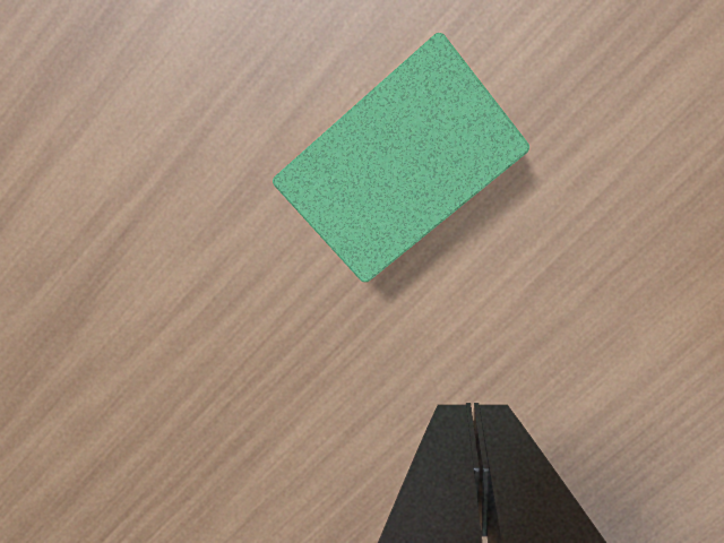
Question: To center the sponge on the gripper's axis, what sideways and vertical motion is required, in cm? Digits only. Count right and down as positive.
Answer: [-2.1, -4.9]

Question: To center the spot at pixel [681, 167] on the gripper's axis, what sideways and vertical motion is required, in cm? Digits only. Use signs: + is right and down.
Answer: [10.2, -4.2]

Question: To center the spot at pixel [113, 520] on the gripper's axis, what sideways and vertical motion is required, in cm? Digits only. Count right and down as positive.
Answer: [-17.8, 14.6]

